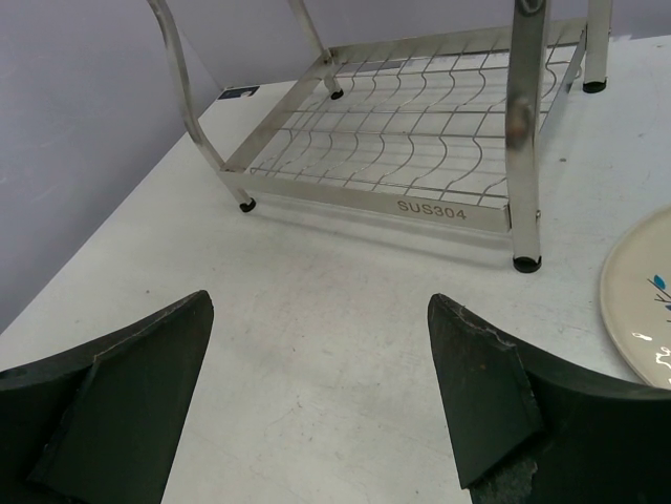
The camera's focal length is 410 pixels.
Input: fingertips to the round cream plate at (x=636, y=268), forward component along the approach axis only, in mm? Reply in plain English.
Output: The gripper's remaining advance to be level with the round cream plate at (x=636, y=268) is 115 mm.
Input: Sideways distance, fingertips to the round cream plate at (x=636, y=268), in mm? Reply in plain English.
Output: Measured left/right from the fingertips, the round cream plate at (x=636, y=268) sits 241 mm to the right.
